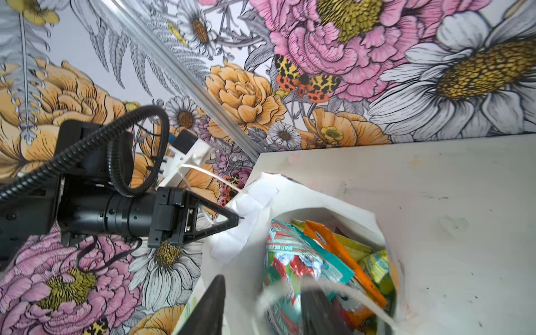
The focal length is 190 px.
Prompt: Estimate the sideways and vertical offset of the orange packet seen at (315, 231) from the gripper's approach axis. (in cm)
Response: Right 7.3 centimeters, down 9.9 centimeters

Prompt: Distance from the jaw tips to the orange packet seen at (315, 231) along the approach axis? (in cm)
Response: 14.5 centimeters

